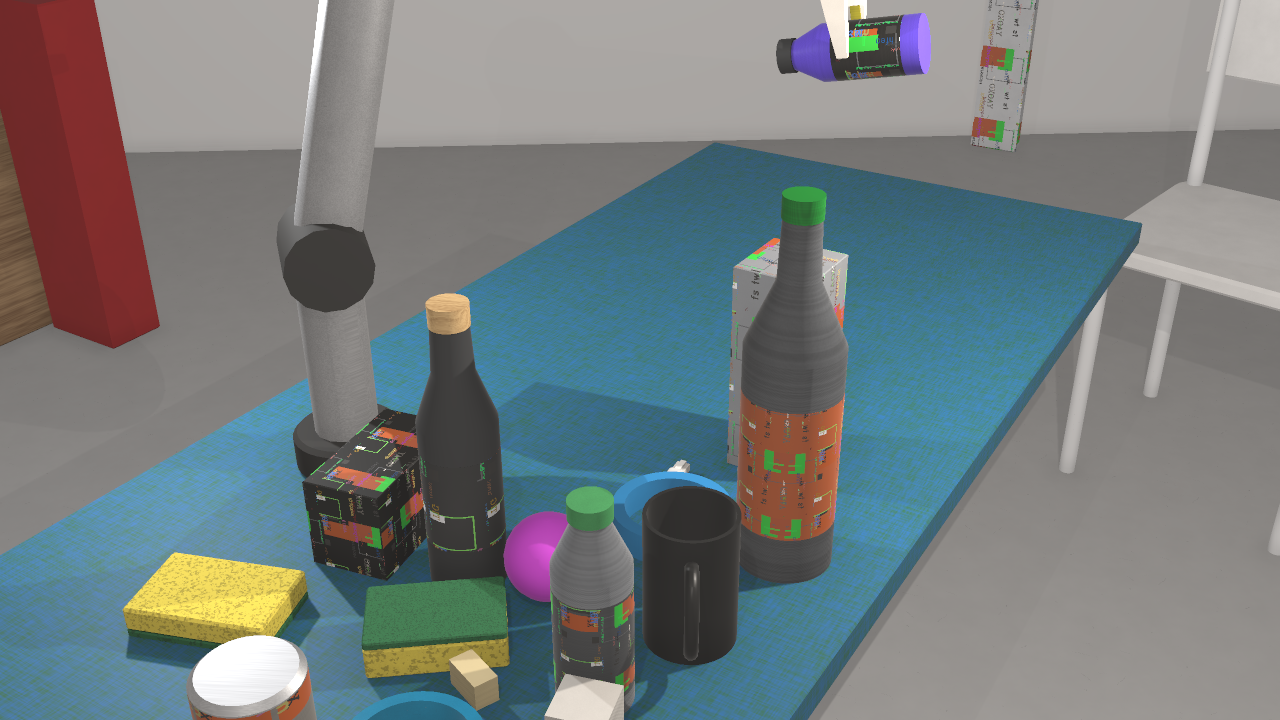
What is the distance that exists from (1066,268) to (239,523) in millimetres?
964

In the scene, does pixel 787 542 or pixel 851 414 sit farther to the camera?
pixel 851 414

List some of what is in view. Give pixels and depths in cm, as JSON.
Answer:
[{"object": "block", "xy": [474, 679], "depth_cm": 86.1}, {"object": "box", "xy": [369, 499], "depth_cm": 95.4}]

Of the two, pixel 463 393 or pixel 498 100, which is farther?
pixel 498 100

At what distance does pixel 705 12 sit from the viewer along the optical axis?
3.913 metres

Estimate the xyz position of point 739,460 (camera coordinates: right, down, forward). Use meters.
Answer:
(0.075, 0.076, 0.969)

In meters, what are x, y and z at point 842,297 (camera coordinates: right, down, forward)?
(0.169, -0.052, 1.077)

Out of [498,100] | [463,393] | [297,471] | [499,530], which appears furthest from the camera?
[498,100]

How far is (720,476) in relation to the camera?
111.4 centimetres

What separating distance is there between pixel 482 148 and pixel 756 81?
0.883m

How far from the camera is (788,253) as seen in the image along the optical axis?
88.3cm

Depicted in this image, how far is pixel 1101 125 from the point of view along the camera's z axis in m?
4.147

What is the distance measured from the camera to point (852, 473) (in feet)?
3.664

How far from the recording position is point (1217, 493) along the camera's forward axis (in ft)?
7.682

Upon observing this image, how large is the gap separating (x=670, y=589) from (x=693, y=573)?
36 mm

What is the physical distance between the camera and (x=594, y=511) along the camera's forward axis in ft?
2.594

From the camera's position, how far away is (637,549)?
1006mm

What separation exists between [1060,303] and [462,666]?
33.05 inches
